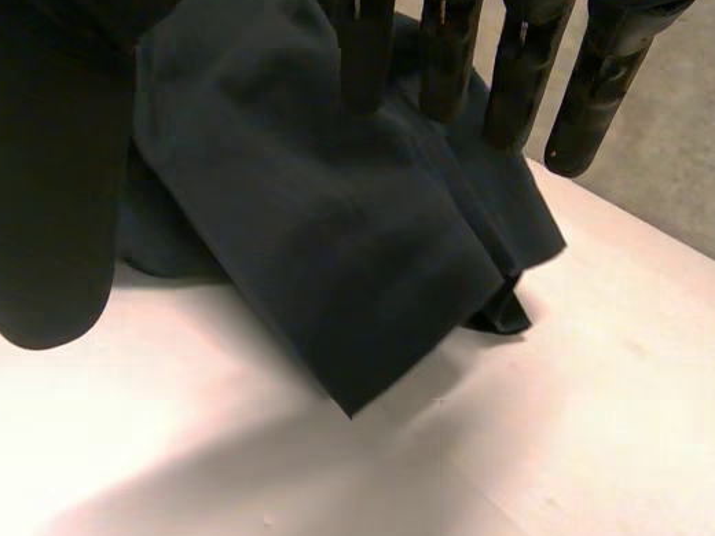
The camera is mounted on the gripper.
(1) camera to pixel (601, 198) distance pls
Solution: About 0.672m
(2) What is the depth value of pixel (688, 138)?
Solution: About 0.609m
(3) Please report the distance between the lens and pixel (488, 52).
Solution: About 0.737m
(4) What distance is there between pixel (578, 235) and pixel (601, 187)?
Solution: About 0.140m
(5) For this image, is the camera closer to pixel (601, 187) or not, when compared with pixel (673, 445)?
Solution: No
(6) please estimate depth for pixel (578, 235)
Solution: About 0.574m
